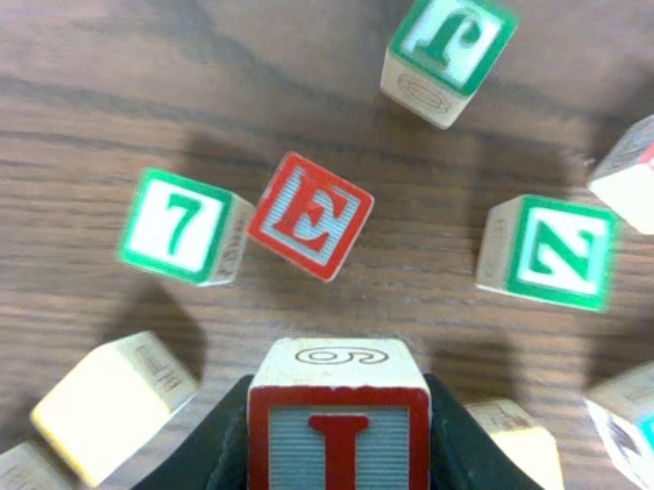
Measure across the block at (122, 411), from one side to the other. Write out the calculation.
Physical size ≈ 3.1 cm
Edges: (78, 363), (149, 440)
Size in the image = √((149 - 78)² + (440 - 363)²) = 105 px
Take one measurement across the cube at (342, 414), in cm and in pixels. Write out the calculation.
Physical size ≈ 3.0 cm
Edges: (248, 414), (429, 414)
Size in the image = 429 - 248 = 181 px
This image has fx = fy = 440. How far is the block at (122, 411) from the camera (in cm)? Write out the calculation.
Distance = focal length · physical size / size in the image = 440 · 3.1 / 105 = 13.0 cm
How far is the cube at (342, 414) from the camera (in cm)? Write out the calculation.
Distance = focal length · physical size / size in the image = 440 · 3.0 / 181 = 7.3 cm
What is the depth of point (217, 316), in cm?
16.2
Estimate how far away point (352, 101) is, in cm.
16.4
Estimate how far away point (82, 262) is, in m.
0.165
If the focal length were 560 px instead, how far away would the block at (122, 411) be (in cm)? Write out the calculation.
Distance = focal length · physical size / size in the image = 560 · 3.1 / 105 = 16.5 cm
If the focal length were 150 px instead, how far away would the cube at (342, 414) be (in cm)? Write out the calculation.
Distance = focal length · physical size / size in the image = 150 · 3.0 / 181 = 2.5 cm
